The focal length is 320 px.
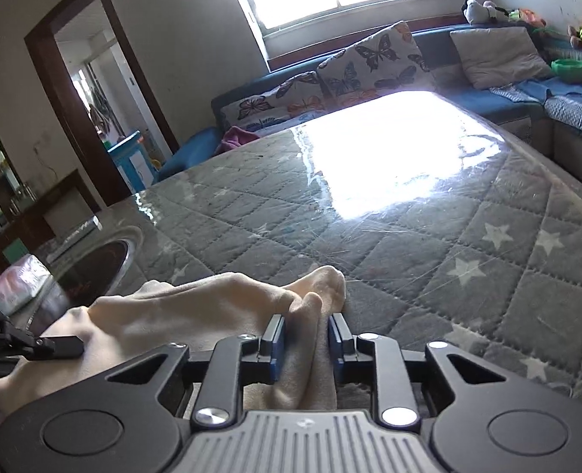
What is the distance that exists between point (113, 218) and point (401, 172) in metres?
0.567

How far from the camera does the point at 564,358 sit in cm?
9.7

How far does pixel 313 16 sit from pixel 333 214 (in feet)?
8.632

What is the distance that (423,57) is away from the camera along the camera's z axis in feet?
5.154

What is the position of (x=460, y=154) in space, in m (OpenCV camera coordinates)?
(0.166, -0.082, 0.273)

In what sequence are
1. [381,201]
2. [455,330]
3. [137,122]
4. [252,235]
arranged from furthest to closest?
[137,122]
[252,235]
[381,201]
[455,330]

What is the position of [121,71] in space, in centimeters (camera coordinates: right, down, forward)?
(-238.1, -230.0, 350.7)

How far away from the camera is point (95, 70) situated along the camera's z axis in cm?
323.4

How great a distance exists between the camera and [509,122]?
111.6 cm

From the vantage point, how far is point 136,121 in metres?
3.962

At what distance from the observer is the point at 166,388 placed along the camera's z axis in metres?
0.064

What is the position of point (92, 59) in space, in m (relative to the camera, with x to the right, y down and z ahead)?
(-2.653, -2.336, 3.088)

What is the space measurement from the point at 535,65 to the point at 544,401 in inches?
82.24

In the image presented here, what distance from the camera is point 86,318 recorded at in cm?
23.9

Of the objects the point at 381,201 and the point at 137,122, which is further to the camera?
the point at 137,122

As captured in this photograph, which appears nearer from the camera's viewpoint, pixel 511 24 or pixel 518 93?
pixel 518 93

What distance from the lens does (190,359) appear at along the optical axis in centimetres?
8.8

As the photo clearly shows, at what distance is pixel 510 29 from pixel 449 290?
2164 millimetres

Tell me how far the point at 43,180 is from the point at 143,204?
2627 mm

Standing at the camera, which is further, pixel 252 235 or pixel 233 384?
pixel 252 235

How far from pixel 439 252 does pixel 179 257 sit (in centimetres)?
25.5

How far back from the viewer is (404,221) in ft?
0.740

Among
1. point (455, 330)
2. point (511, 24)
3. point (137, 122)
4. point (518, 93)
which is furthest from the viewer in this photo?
point (137, 122)
